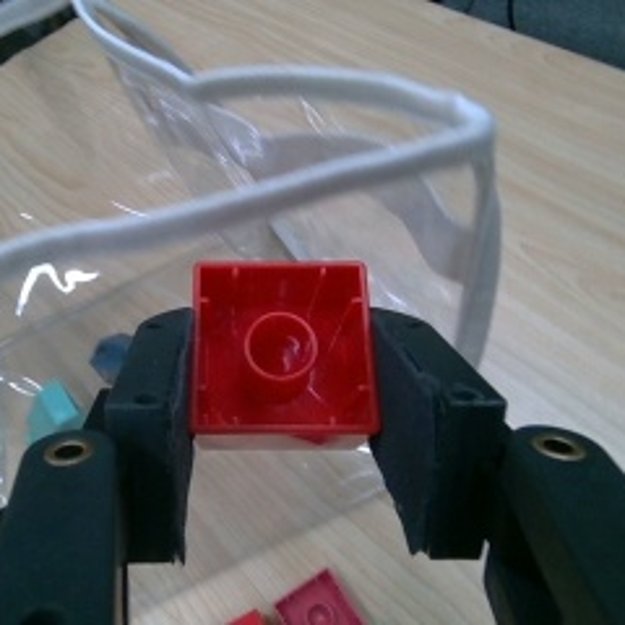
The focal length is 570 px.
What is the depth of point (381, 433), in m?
0.093
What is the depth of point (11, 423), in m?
0.346
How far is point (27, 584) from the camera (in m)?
0.050
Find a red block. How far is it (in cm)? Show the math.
Location: (282, 347)
Edge pixels: (285, 261), (285, 436)
Size in pixels = 436 - 261 = 175 px
Physical size: about 3.2 cm
Distance from the camera = focal length * physical size / size in pixels = 570 * 3.2 / 175 = 10.4 cm
